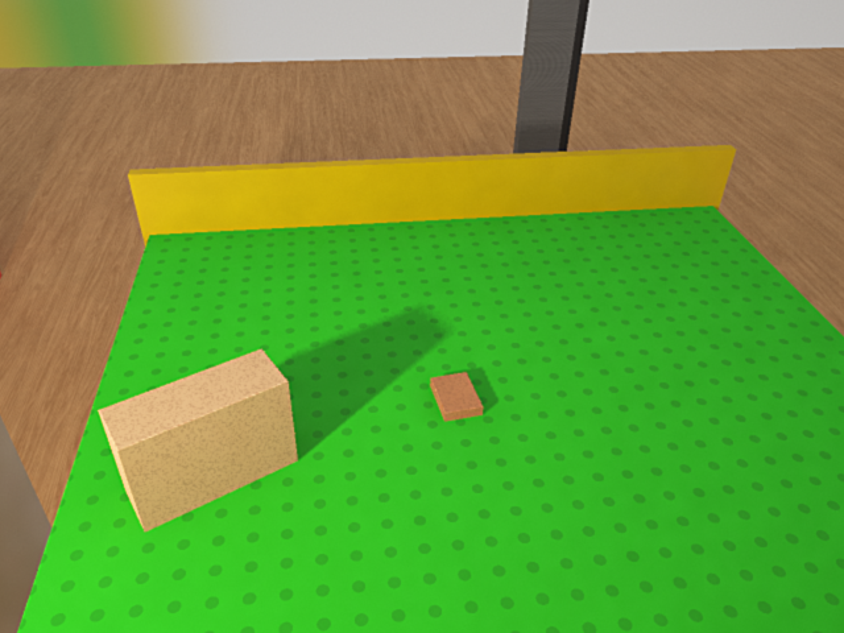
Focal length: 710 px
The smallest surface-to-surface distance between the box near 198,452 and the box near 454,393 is 174 millimeters.
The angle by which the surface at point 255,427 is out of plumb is 0 deg.
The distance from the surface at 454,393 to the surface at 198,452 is 304 millimeters.
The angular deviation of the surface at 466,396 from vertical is 90 deg.
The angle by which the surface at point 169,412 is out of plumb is 90 deg.
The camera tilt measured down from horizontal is 36 deg.
